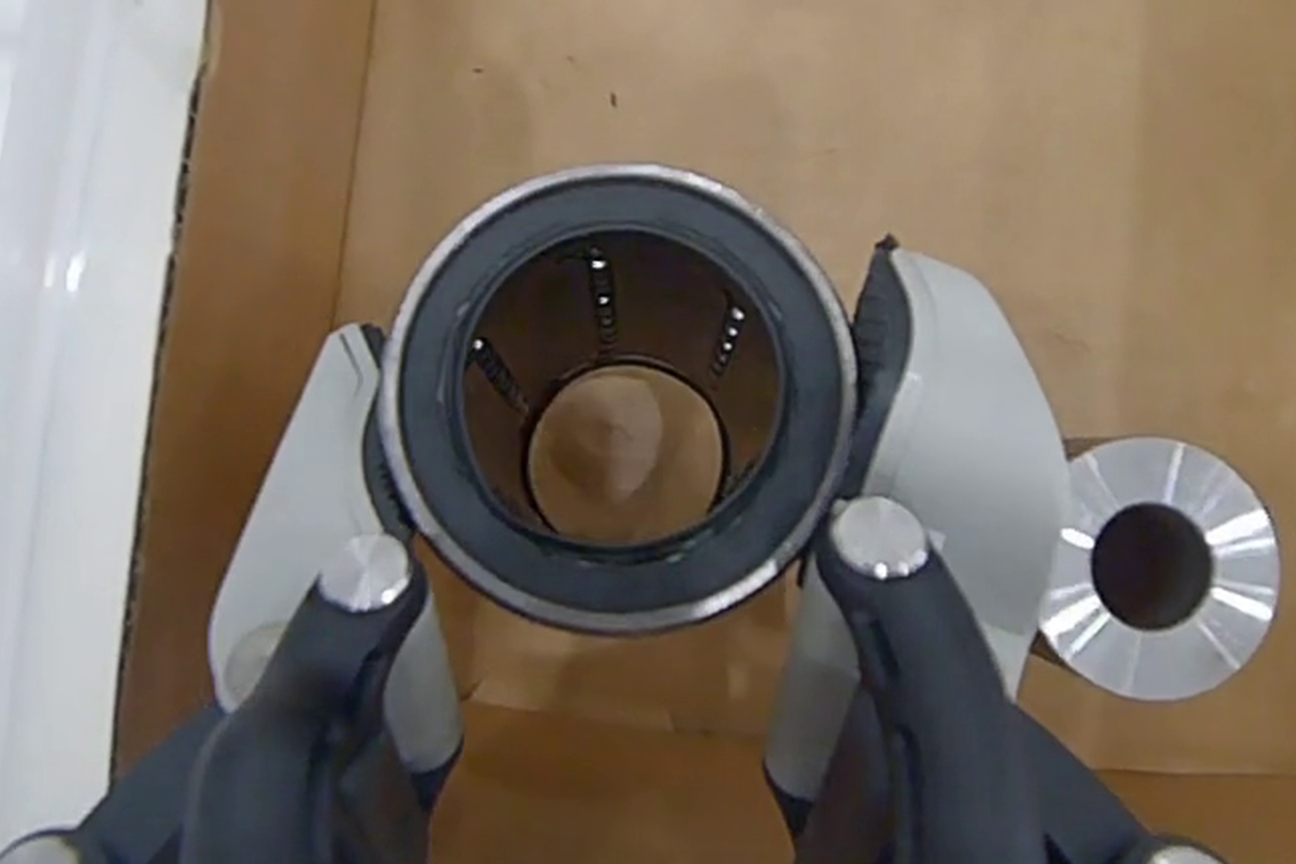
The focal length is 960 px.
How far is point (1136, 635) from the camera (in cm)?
13.5
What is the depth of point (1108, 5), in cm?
19.5
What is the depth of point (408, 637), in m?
0.088
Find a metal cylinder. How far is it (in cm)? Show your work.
Location: (1166, 555)
Endpoints: (1141, 698), (1189, 445)
Size in the image = sqrt((1189 - 1141)**2 + (698 - 445)**2) = 258 px
Physical size ~ 3.7 cm
Distance = focal length * physical size / size in the image = 960 * 3.7 / 258 = 13.8 cm
